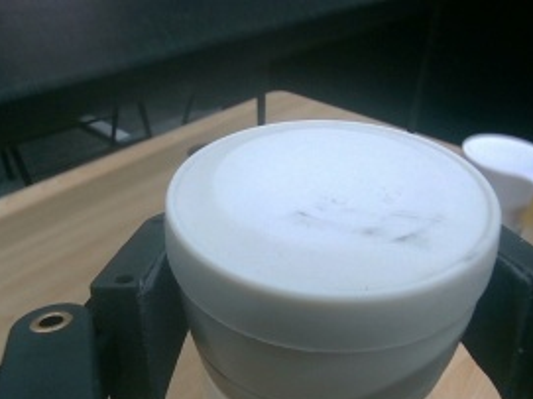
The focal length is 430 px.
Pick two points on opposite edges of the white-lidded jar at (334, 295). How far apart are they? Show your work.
True size ≈ 5.2 cm
Endpoints: (183, 295), (480, 295)
Size in the image = 480 − 183 = 297 px
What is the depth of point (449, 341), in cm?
7.7
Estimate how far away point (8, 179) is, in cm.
169.6
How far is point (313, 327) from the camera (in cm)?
6.4
